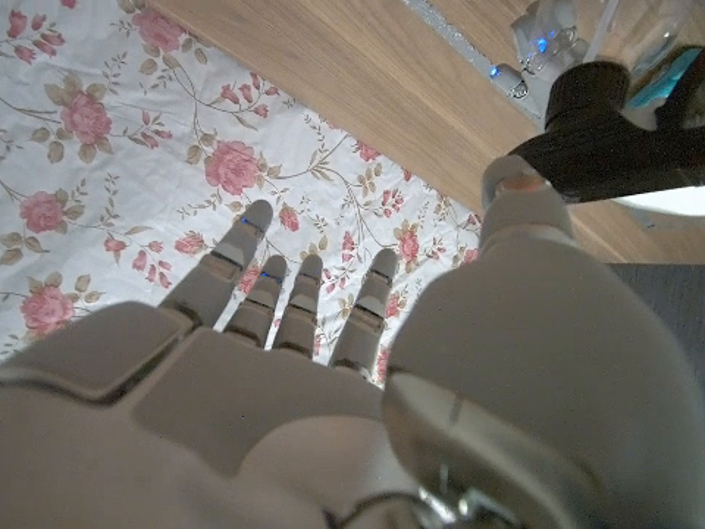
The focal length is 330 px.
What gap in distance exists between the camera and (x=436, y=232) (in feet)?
2.459

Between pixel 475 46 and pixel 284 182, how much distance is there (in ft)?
1.054

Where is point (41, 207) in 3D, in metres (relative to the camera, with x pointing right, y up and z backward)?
(-0.399, 0.067, -0.384)

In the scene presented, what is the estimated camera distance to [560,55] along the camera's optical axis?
0.664 ft

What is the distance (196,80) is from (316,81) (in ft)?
0.589

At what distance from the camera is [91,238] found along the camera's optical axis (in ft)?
1.346

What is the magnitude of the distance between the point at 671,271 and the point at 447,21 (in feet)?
2.546

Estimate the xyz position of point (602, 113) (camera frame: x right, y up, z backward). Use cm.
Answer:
(10.8, 6.0, -15.6)

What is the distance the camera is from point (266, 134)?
1.749 ft

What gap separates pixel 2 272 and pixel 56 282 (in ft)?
0.181

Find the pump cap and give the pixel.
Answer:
[624,134]

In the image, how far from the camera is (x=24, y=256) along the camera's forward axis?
37.5 centimetres

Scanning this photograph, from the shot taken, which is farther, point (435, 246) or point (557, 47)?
point (435, 246)

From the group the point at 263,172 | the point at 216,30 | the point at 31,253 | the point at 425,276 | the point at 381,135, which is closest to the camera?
the point at 31,253

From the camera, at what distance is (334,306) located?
625 millimetres

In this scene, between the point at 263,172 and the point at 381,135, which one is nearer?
the point at 263,172

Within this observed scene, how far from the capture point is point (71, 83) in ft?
1.302

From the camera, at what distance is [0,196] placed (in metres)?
0.364
